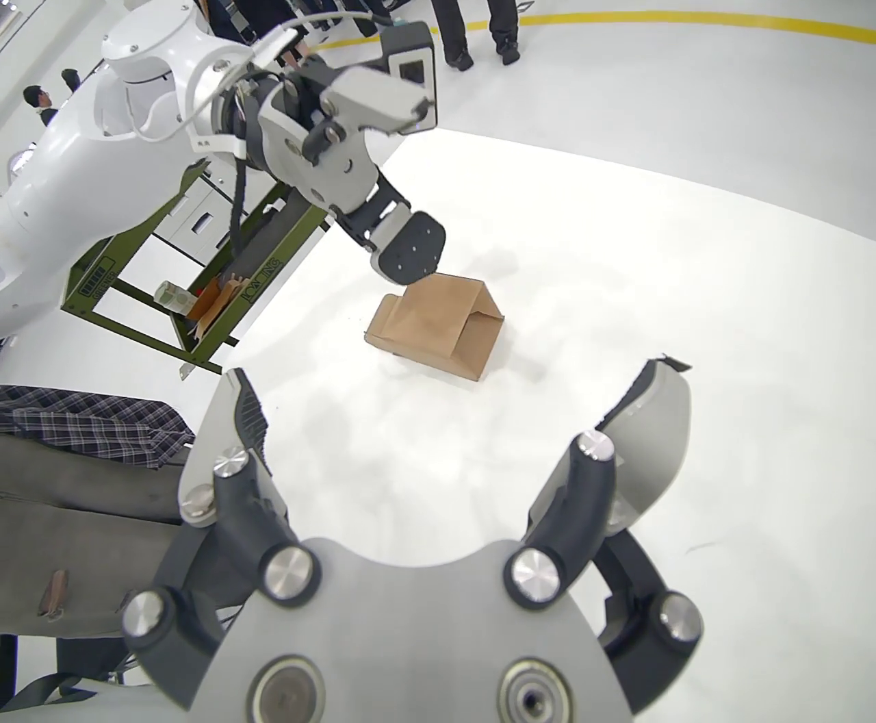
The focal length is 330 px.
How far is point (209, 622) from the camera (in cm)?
6.5
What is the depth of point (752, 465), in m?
0.225
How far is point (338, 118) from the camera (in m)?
0.159
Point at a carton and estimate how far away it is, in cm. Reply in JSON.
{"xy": [438, 322], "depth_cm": 31.2}
